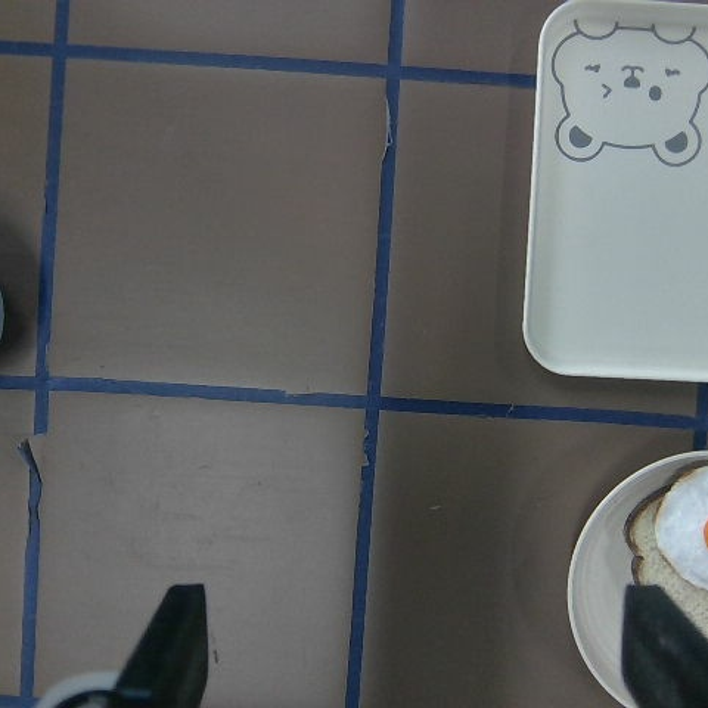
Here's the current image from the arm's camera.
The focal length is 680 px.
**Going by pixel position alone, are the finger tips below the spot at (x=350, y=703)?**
No.

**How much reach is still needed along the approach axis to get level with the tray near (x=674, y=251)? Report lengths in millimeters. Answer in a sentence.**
The approach depth from the fingertips to the tray near (x=674, y=251) is about 347 mm.

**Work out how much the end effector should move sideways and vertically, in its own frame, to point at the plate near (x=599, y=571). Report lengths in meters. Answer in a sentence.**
The in-plane displacement from the gripper axis to the plate near (x=599, y=571) amounts to 0.16 m to the right and 0.13 m down.

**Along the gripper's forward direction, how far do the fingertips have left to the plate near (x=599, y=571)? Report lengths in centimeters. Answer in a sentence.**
Only counting the approach direction, the plate near (x=599, y=571) is forward of the fingertip plane by 32 cm.

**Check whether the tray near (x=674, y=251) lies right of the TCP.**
yes

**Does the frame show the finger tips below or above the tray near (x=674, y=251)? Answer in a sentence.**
In the frame, the finger tips are below the tray near (x=674, y=251).

